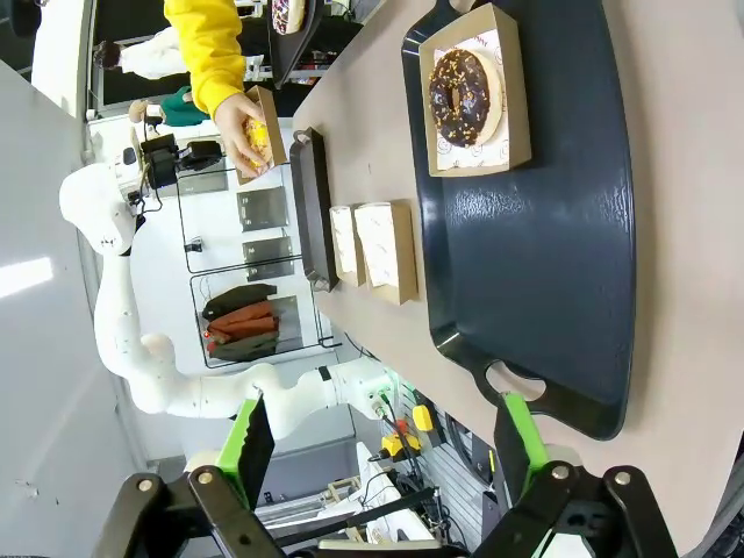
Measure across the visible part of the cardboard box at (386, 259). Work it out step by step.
Actual size ≈ 15.1 cm
Edge pixels: (381, 203), (390, 302)
Size in the image = √((390 - 381)² + (302 - 203)²) = 99 px
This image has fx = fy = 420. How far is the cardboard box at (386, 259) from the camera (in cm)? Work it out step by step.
Depth = focal length × actual size / size in the image = 420 × 15.1 / 99 = 64.1 cm
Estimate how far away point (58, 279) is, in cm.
274.5
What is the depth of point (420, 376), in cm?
63.4
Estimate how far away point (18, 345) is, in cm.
199.7
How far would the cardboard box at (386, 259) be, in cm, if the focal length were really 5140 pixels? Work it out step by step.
Depth = focal length × actual size / size in the image = 5140 × 15.1 / 99 = 784.0 cm
